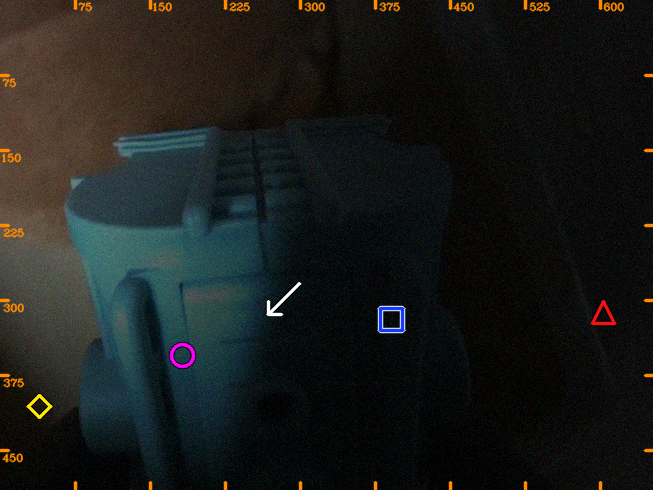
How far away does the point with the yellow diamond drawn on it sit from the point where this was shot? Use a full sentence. Seen from the camera, the point with the yellow diamond drawn on it lies at a depth of 17.0 cm.
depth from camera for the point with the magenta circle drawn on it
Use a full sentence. Looking through the camera, the point with the magenta circle drawn on it is about 6.1 cm away.
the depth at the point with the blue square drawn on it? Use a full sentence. By my estimate, the point with the blue square drawn on it is 6.2 cm from the camera.
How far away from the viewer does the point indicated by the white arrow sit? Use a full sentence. The point indicated by the white arrow is at a depth of 6.0 cm.
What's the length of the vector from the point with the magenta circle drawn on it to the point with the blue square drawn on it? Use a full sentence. The point with the blue square drawn on it lies at a distance from the point with the magenta circle drawn on it of about 2.5 cm.
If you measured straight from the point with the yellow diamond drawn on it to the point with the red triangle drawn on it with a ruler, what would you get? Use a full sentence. The distance of the point with the yellow diamond drawn on it from the point with the red triangle drawn on it is about 26.3 cm.
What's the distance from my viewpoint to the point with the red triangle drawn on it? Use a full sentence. The camera is separated from the point with the red triangle drawn on it by 28.0 cm.
